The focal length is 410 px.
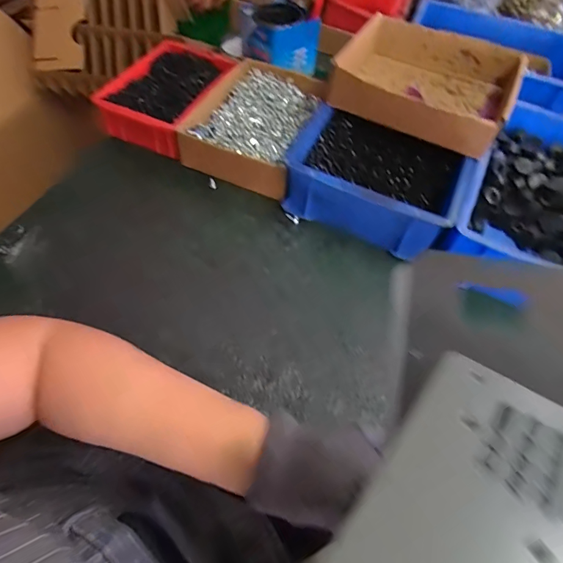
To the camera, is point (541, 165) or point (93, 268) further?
point (541, 165)

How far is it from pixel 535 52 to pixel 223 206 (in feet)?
2.145

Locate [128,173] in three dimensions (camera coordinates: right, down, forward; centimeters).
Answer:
(-21.4, -15.1, 57.2)

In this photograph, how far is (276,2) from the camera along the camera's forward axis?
0.672 metres

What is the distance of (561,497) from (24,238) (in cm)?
53.2

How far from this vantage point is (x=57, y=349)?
295mm

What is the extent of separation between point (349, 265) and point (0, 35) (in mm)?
780

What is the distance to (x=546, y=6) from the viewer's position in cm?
80.9

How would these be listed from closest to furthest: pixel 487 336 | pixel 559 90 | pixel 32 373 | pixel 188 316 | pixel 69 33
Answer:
pixel 487 336 → pixel 32 373 → pixel 188 316 → pixel 559 90 → pixel 69 33

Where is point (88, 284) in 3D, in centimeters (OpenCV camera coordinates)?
(-21.9, 0.4, 46.4)

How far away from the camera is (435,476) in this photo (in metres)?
0.143

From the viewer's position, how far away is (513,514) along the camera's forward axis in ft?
0.441

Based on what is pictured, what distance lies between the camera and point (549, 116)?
1.869ft

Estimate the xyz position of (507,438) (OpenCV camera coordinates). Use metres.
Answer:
(0.085, 0.059, 0.154)

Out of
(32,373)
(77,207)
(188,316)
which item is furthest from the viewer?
(77,207)

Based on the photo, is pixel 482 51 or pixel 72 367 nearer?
pixel 72 367

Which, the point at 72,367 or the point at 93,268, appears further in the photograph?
the point at 93,268

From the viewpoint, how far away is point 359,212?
479 millimetres

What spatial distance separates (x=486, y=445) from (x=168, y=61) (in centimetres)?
67.2

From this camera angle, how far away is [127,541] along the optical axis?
1.147 feet

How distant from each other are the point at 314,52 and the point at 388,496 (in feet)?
2.329

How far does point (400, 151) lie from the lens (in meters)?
0.555

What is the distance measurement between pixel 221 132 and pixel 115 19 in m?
0.461
